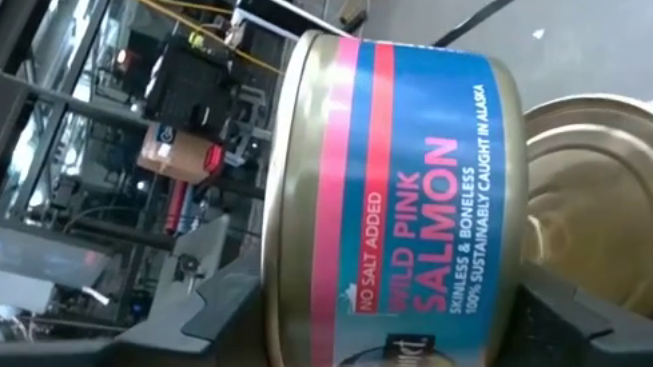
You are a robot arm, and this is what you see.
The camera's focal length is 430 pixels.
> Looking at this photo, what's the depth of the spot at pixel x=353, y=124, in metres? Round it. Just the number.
0.08
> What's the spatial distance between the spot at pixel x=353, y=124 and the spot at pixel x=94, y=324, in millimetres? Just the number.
3617
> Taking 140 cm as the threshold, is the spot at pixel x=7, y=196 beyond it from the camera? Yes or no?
Yes
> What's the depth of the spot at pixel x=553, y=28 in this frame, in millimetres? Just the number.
1544
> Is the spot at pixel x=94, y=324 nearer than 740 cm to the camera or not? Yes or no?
Yes
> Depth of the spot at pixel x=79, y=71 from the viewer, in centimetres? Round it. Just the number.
343
